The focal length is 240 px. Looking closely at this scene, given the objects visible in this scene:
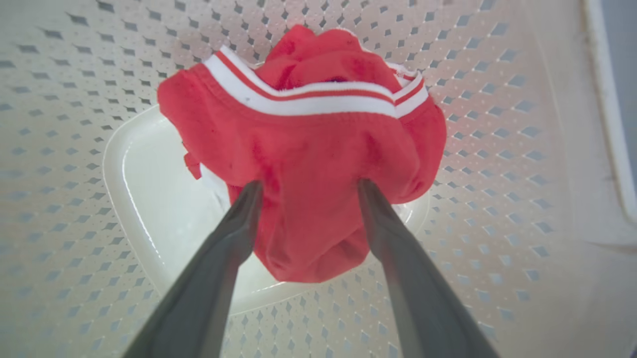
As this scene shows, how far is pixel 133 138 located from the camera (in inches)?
7.67

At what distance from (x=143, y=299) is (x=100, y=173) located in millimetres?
100

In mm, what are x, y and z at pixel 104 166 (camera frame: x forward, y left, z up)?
(180, 159, 4)

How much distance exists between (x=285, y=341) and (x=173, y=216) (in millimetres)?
142

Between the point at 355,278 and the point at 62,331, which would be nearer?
the point at 62,331

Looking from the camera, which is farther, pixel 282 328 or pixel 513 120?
pixel 282 328

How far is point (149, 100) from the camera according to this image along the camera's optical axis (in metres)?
0.18

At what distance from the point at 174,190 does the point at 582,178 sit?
10.72 inches

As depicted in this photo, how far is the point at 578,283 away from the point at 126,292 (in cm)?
27.2

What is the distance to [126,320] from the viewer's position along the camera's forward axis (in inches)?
6.43

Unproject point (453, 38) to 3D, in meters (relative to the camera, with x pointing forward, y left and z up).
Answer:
(0.138, -0.078, 0.077)

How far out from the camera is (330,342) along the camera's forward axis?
164 millimetres

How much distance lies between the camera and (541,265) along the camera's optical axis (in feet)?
0.41

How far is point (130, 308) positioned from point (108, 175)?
99mm

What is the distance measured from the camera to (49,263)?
135mm

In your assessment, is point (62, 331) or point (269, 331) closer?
point (62, 331)

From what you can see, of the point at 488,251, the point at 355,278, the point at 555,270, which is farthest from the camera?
the point at 355,278

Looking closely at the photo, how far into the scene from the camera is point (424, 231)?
0.21 meters

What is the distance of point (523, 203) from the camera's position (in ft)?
0.45

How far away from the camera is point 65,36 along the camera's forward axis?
0.10 meters

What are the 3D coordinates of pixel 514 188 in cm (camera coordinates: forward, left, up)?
(14.2, -11.6, -1.0)

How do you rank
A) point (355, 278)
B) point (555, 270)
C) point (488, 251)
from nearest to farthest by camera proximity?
1. point (555, 270)
2. point (488, 251)
3. point (355, 278)
